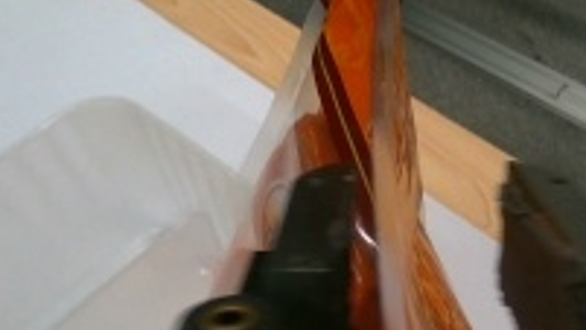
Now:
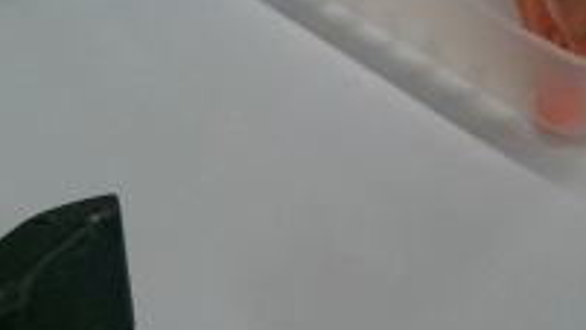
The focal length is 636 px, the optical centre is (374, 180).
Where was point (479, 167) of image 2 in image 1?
out of view
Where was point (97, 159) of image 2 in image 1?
out of view
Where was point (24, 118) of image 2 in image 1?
out of view
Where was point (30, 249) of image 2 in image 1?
on the gripper
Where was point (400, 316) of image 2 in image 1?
out of view
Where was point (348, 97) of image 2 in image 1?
out of view
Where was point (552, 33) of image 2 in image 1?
out of view
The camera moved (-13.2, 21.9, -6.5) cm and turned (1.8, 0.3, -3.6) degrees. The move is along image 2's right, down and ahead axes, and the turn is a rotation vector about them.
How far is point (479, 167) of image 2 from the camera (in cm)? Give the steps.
In image 1: out of view, so can't triangulate
Depth ≈ 26.2 cm
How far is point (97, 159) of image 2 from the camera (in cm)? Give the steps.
In image 1: out of view, so can't triangulate
Depth ≈ 27.1 cm
